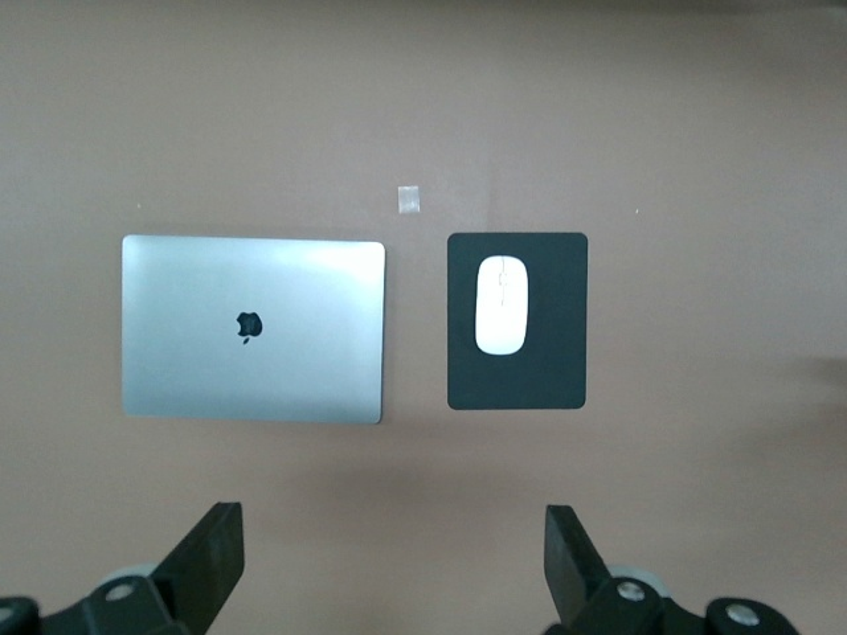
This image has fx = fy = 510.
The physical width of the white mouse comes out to 0.06 m.
